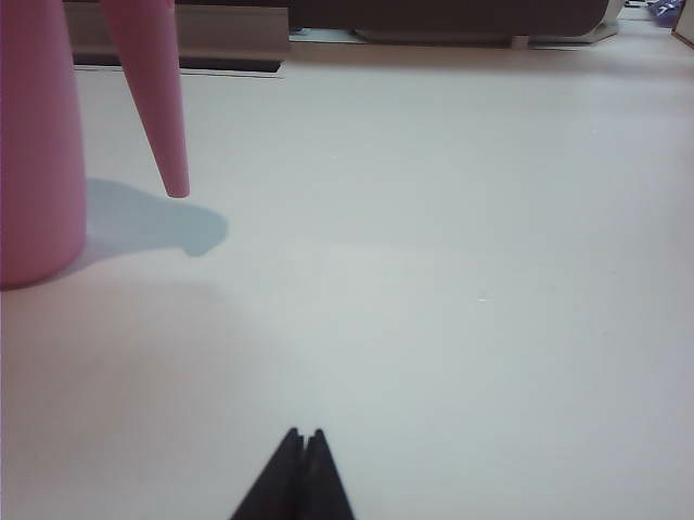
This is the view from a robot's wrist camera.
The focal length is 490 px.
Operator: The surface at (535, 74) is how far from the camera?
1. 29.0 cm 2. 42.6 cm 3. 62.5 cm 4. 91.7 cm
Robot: 3.
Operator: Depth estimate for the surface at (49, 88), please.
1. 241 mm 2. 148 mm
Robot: 1.
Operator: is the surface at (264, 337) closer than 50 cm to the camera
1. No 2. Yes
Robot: 2.
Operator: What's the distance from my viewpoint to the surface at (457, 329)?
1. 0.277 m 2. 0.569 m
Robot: 1.
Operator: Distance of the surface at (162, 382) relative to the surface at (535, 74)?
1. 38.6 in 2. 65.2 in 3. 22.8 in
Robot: 3.
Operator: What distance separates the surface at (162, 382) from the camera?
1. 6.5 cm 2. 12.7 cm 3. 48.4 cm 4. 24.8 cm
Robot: 4.
